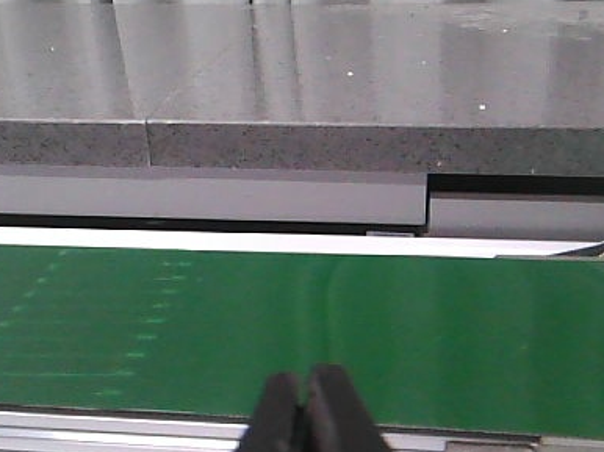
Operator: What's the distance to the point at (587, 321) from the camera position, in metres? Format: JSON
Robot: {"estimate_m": 0.370}
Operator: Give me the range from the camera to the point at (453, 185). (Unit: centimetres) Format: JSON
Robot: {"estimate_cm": 61.8}
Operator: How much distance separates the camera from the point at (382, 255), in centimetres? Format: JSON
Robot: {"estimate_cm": 43.9}
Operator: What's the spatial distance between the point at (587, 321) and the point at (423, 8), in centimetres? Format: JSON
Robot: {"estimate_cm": 87.7}
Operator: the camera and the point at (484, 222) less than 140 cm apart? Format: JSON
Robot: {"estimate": true}
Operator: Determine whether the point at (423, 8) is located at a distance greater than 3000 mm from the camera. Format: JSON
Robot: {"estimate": false}
